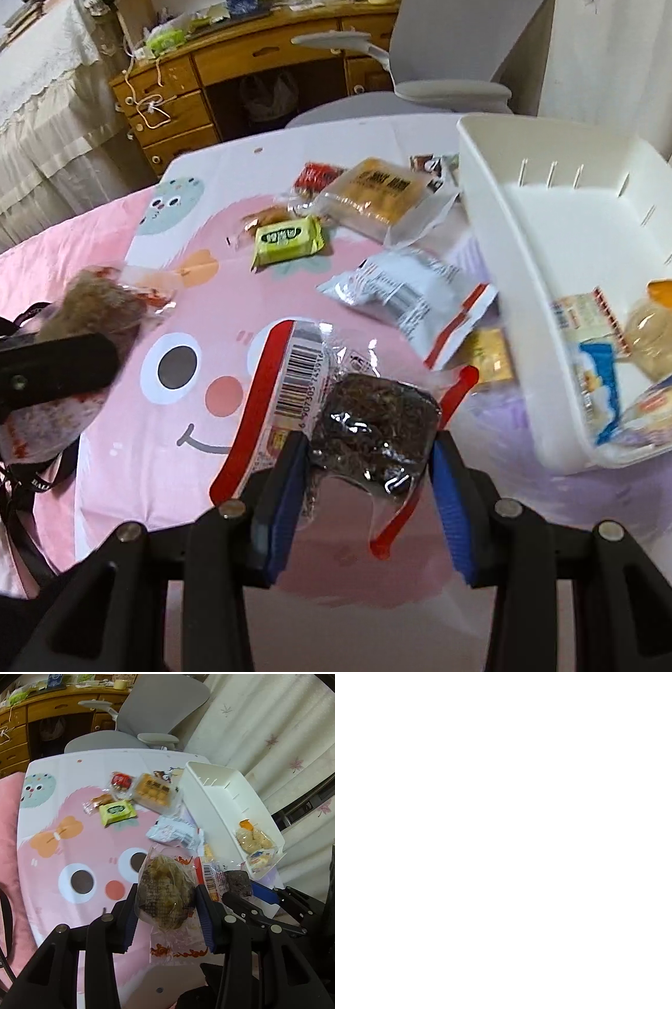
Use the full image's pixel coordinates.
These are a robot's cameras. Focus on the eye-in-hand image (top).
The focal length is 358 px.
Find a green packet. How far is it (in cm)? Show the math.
Position in the image: (289, 240)
Endpoints: (253, 249), (326, 232)
Size in pixels = sqrt((326 - 253)^2 + (249 - 232)^2) = 75 px
Physical size ≈ 6.9 cm
Distance from the camera = focal length * physical size / size in pixels = 358 * 6.9 / 75 = 32.9 cm
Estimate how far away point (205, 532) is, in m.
0.066
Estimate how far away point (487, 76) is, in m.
0.554
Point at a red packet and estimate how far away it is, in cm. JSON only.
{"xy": [318, 176], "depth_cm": 33.5}
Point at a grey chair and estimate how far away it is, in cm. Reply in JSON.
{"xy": [450, 50], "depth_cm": 60.3}
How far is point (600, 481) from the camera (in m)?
0.209
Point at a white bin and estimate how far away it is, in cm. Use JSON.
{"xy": [619, 220], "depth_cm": 32.3}
